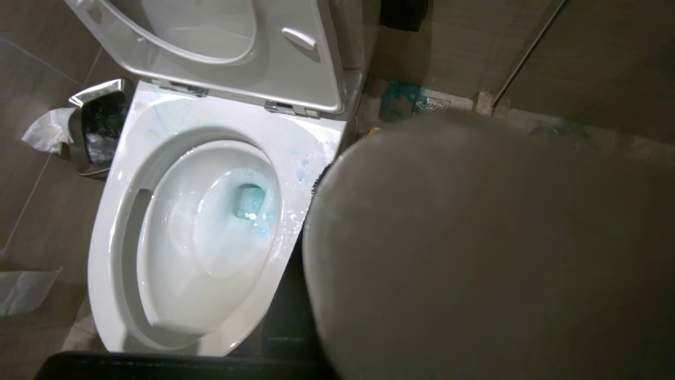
the spot at pixel column 199, row 64 distance to camera (millimetres) = 534
the spot at pixel column 23, row 146 camera distance (millimetres) = 759
real distance the spot at pixel column 199, row 64 to the spot at pixel column 532, row 100 (millimetres) = 807
distance between the spot at pixel column 23, row 146 and the spot at pixel column 118, row 89 (millimetres) = 235
the spot at pixel column 453, row 97 depth value (millimetres) = 1010
the spot at pixel column 532, row 100 depth from viewpoint (millimetres) = 884
sensor-to-spot at pixel column 83, row 117 distance (millimetres) = 808
the spot at pixel column 118, row 89 observed depth (millimetres) = 809
